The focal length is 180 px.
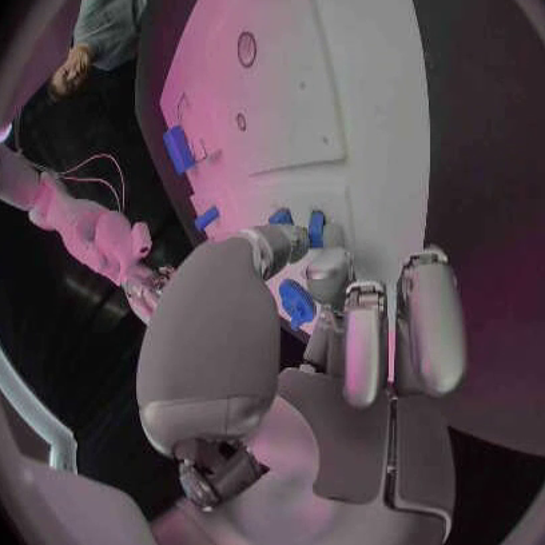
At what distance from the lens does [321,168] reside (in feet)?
0.393

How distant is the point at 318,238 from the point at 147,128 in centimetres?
53.8

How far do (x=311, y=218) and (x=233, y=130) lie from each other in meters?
0.105

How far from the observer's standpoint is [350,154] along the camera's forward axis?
98mm

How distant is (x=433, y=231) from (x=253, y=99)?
0.494 feet

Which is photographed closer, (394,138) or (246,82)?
(394,138)

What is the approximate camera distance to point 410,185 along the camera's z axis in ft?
0.263

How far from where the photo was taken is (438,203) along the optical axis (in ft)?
0.238

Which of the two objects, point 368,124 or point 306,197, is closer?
point 368,124

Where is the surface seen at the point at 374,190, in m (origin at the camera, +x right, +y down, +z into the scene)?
(0.065, -0.042, 0.099)

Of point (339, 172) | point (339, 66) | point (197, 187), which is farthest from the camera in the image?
point (197, 187)

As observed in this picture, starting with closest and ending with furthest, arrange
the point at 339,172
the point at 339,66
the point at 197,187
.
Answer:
the point at 339,66 < the point at 339,172 < the point at 197,187

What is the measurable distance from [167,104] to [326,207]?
0.975ft

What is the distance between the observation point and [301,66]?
0.080m

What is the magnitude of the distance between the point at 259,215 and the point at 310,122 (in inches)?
4.48

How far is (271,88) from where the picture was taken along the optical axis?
0.102m

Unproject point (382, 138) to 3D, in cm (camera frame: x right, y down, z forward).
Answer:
(6.1, -6.1, 7.9)

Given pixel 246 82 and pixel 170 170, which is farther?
pixel 170 170

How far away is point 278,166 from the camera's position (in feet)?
0.453

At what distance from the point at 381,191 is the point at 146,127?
583 mm

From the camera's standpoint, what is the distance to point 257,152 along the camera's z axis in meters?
0.147

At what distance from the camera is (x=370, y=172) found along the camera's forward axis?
0.095 m

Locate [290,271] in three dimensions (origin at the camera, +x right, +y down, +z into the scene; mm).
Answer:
(23, -1, 235)
